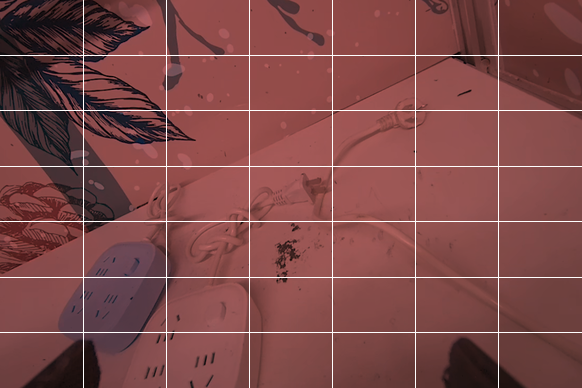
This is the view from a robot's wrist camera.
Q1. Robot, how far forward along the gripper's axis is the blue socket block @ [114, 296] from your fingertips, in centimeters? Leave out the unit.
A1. 18.6

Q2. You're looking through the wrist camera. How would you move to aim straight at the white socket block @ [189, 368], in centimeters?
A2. left 5.5, down 14.5

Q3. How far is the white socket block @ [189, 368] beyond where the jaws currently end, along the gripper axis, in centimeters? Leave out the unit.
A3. 9.4

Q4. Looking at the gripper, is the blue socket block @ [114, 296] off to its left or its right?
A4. left

